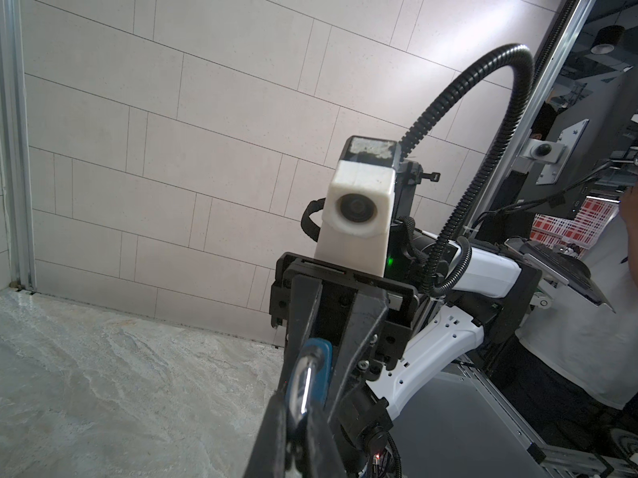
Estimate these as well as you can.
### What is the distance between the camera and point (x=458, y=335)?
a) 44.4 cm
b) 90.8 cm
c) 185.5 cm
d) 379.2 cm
a) 44.4 cm

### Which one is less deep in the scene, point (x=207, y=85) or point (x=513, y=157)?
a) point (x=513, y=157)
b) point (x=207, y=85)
b) point (x=207, y=85)

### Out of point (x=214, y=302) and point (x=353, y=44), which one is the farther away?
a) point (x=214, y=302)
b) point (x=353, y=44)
a) point (x=214, y=302)

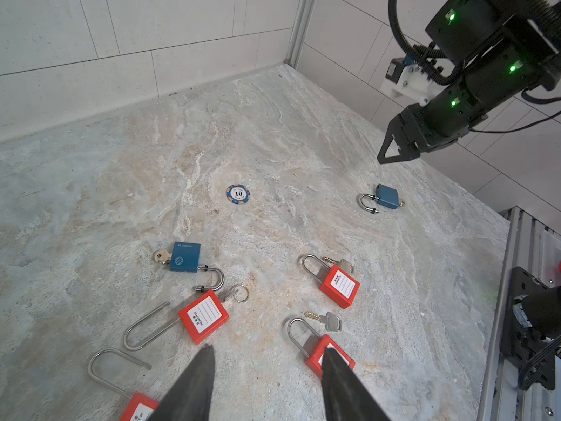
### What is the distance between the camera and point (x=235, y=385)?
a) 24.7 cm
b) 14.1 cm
a) 24.7 cm

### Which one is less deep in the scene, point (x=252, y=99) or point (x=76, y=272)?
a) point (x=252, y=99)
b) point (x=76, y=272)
b) point (x=76, y=272)

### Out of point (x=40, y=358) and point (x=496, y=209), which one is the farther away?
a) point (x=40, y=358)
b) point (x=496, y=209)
b) point (x=496, y=209)

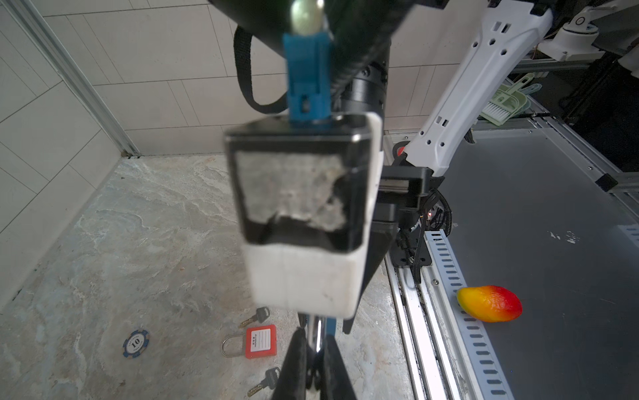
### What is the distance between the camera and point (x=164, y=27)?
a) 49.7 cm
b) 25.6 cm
a) 49.7 cm

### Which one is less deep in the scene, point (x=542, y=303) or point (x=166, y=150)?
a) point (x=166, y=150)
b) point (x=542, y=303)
b) point (x=542, y=303)

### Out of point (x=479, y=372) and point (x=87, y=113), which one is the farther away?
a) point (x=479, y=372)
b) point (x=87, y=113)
b) point (x=87, y=113)

